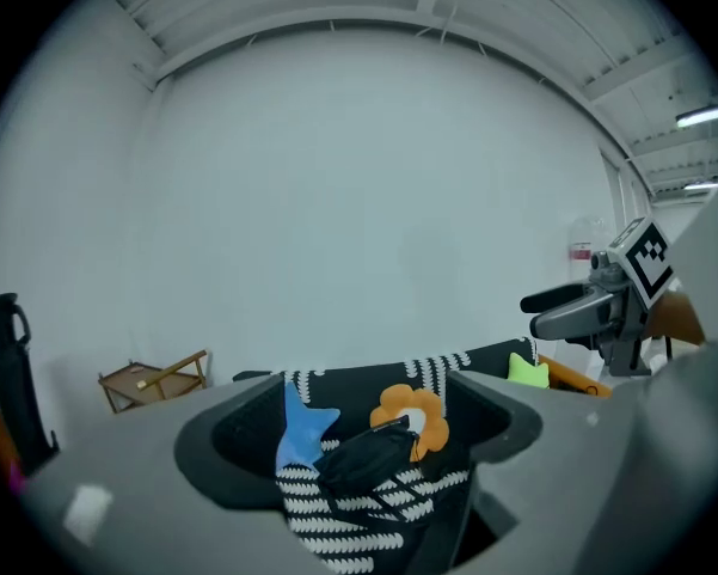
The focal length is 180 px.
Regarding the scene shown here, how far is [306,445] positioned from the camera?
49.2 cm

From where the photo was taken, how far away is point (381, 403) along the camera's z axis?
0.64 meters

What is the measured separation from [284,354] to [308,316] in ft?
0.69

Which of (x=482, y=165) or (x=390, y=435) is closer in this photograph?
(x=390, y=435)

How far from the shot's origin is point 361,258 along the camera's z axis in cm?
69.9

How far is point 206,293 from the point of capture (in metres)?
0.69

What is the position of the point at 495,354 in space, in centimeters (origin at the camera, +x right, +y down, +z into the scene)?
(65.3, 32.6, 71.0)

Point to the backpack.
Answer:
(364, 458)

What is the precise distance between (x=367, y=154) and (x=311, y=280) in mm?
573

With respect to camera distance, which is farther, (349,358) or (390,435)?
(349,358)

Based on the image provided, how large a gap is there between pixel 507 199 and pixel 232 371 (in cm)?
159.5

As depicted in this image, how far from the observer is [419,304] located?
724 mm

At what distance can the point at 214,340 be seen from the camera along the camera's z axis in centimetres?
71.2

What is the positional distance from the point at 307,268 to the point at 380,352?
45.9cm

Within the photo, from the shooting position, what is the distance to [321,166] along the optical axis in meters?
0.65

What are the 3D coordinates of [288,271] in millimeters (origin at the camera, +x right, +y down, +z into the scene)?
(-282, -62, 695)

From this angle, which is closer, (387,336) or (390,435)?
(390,435)

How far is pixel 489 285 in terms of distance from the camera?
72.7cm
